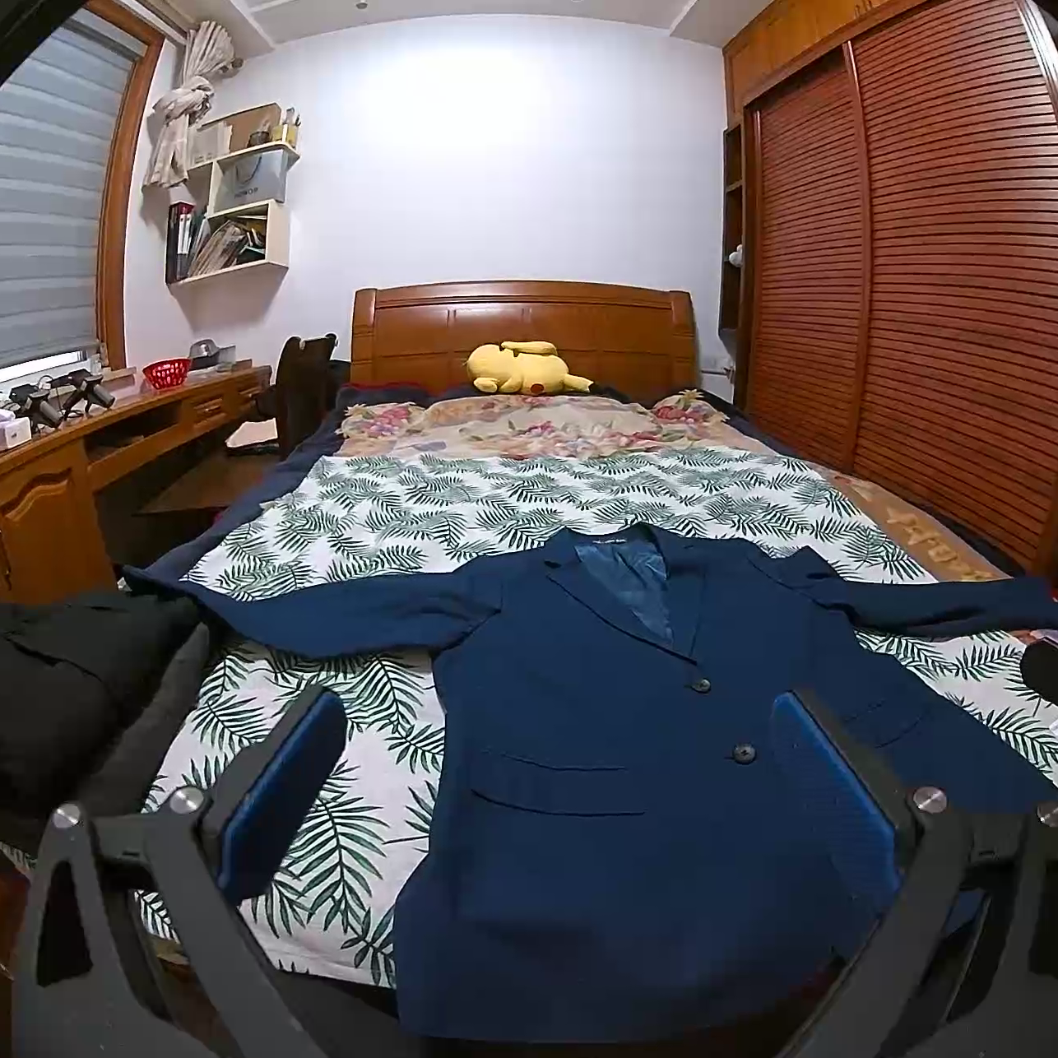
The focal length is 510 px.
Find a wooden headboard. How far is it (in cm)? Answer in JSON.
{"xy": [621, 337], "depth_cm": 199.4}
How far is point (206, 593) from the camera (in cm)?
46.4
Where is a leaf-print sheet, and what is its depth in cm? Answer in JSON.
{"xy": [360, 515], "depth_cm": 84.2}
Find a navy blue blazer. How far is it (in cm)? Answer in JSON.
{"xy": [639, 864], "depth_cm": 27.6}
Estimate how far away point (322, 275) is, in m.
1.796
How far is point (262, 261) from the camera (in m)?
1.545
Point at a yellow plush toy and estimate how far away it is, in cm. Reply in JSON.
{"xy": [512, 367], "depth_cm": 178.4}
